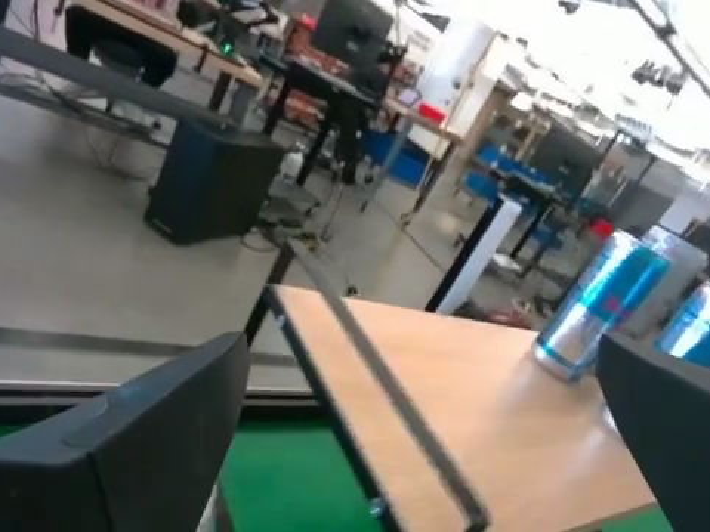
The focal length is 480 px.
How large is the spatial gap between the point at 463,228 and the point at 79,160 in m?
3.710

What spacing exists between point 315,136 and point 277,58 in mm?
830

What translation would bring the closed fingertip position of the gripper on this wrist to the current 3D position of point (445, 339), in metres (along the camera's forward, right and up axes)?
(0.261, 0.055, -0.037)

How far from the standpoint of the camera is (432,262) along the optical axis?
13.729ft

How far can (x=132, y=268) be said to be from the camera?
2.234 m

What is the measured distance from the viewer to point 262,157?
2.659 metres

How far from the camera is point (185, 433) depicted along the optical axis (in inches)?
3.12

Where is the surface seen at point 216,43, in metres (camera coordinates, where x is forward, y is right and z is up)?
(2.678, -0.756, 1.224)

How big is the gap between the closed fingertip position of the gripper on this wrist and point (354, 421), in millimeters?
136

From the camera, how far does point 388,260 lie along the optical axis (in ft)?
12.396

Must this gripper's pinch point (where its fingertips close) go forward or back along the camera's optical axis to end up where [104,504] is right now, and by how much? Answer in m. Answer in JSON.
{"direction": "back", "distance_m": 0.048}

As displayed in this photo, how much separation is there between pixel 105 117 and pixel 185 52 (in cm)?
74.6

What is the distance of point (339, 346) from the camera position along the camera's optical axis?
0.919 feet

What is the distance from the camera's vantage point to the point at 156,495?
0.234 ft

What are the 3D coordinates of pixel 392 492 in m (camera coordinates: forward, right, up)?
(0.202, 0.016, -0.097)

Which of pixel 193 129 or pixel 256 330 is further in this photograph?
pixel 193 129

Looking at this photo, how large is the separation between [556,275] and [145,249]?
3799mm

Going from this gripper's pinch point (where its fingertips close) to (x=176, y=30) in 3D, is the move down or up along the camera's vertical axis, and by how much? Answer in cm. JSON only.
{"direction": "up", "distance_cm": 118.9}

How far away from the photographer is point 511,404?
0.322 metres

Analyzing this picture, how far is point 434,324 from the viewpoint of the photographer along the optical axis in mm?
382

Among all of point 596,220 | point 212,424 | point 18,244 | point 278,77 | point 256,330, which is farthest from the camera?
point 596,220

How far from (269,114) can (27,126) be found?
146.6 centimetres

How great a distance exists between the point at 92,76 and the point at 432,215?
3644 mm

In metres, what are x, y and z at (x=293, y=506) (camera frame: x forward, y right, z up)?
(0.353, -0.045, -0.177)

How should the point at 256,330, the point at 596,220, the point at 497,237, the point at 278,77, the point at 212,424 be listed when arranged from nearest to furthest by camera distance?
1. the point at 212,424
2. the point at 256,330
3. the point at 497,237
4. the point at 278,77
5. the point at 596,220

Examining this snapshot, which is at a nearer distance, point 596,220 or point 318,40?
point 318,40
